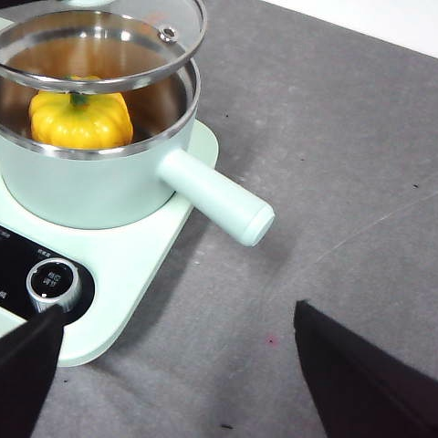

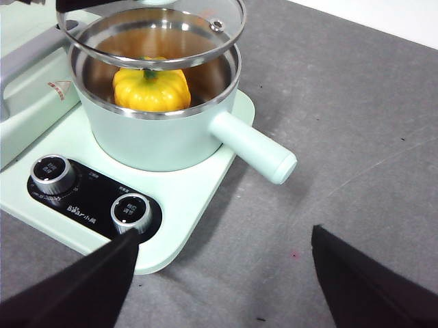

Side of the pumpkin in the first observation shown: left.
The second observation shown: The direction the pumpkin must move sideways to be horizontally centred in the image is right.
